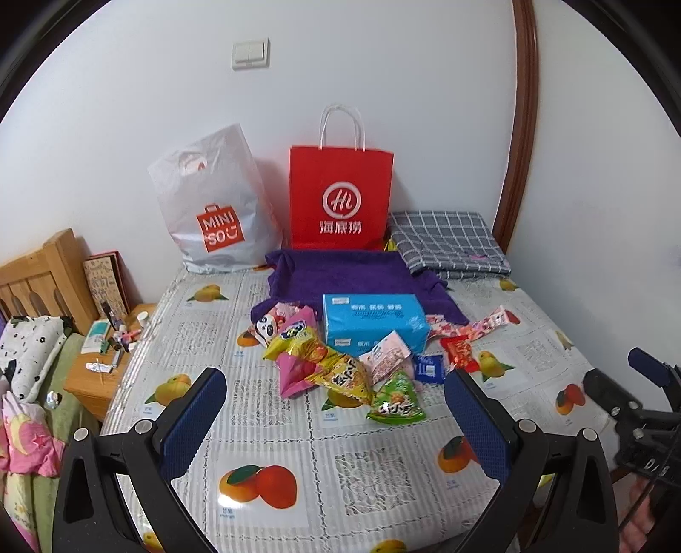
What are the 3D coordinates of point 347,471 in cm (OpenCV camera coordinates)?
(1.1, 19.0, 23.7)

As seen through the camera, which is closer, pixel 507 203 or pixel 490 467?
pixel 490 467

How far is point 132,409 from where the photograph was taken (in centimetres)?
25.3

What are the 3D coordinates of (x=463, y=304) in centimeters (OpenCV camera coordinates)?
(27.1, 2.0, 51.5)

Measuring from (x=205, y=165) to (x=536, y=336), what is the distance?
0.733 meters

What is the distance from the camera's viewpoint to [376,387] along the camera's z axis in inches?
12.79

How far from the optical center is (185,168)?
0.396 m

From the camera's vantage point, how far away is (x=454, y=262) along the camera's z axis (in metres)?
0.572

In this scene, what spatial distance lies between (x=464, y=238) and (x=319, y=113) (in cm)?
51.5

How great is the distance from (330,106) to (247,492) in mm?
724

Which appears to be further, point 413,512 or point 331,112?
point 331,112

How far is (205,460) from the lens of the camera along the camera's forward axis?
0.738 ft

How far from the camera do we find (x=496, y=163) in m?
0.637

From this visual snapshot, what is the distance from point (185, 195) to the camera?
43.7cm

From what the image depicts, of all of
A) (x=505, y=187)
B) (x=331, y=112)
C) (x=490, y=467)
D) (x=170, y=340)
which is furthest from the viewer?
(x=505, y=187)

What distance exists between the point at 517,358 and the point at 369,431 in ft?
1.009

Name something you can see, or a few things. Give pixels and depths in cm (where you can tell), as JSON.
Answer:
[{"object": "snack packets", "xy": [340, 374], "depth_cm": 30.1}, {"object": "headboard", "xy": [38, 277]}]

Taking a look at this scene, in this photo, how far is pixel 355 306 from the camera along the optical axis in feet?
1.274
